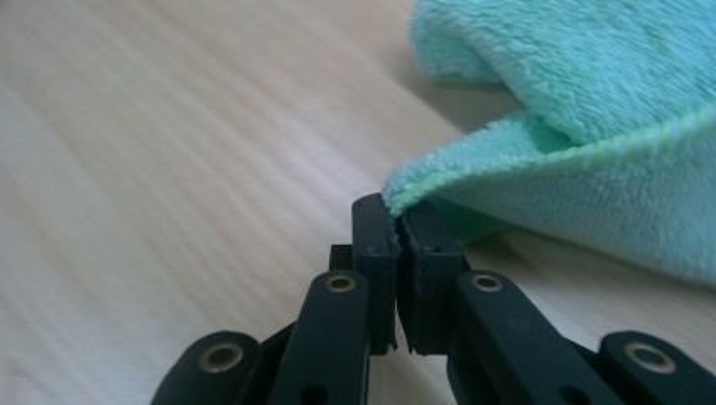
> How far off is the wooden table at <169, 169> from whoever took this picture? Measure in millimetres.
149 millimetres.
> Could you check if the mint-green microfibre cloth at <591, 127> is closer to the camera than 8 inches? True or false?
True.
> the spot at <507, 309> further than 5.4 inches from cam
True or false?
False.
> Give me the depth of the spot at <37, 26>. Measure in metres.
0.195 metres.
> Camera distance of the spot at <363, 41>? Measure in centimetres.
17.2 centimetres.
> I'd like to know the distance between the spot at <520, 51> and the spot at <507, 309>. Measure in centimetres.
7.9 centimetres.
